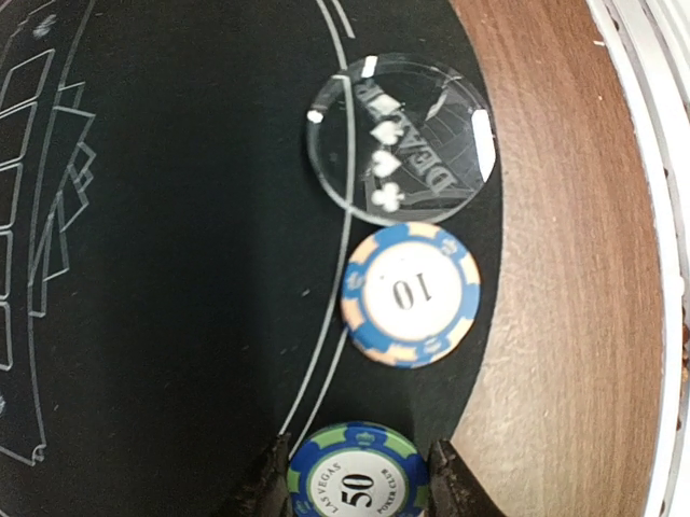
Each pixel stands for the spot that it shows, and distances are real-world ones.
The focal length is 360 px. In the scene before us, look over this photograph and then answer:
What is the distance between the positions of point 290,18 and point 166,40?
5.8 cm

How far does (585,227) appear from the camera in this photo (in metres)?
0.113

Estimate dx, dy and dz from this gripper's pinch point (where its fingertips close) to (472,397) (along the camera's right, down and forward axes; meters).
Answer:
(0.038, -0.010, 0.018)

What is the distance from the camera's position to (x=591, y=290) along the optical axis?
0.111 meters

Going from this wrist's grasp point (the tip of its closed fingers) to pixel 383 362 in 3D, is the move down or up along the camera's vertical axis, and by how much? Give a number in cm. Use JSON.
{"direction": "up", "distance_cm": 2.4}

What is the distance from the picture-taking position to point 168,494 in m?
0.112

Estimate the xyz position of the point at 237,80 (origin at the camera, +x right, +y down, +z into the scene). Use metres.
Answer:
(-0.044, -0.072, 0.120)

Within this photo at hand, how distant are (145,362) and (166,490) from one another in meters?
0.053

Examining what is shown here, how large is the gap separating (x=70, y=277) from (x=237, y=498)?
119mm

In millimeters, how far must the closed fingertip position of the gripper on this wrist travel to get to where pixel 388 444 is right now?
13

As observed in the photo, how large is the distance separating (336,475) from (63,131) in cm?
18.3

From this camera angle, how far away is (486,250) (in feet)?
0.368

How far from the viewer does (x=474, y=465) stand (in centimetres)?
11.0

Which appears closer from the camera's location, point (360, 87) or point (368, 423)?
point (368, 423)

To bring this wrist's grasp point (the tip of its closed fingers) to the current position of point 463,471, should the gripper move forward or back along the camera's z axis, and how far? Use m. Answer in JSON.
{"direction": "back", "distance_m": 0.022}

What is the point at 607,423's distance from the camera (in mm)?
108

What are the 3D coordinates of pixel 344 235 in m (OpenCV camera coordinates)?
(-0.003, -0.011, 0.114)

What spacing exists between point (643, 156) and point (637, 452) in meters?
0.123

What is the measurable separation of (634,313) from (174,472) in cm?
18.6

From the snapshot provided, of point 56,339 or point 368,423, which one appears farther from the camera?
point 56,339

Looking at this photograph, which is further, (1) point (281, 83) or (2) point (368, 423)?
(1) point (281, 83)

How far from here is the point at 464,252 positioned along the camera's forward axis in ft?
0.334

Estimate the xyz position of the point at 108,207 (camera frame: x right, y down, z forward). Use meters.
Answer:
(-0.098, -0.025, 0.120)

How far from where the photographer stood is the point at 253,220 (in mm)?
116

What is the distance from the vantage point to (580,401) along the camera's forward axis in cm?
10.9
